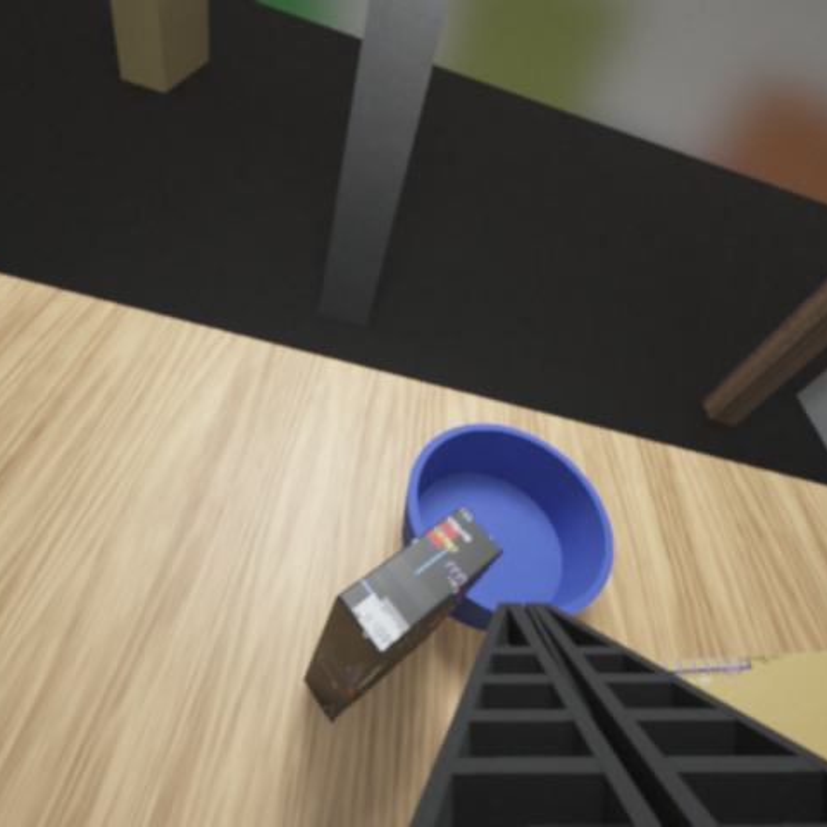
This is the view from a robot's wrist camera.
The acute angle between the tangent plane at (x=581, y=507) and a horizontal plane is 81 deg.
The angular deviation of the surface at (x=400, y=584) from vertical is 90 deg.
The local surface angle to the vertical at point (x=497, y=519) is 90 deg.
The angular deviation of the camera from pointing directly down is 43 deg.
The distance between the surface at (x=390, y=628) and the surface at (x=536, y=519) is 6.1 in.
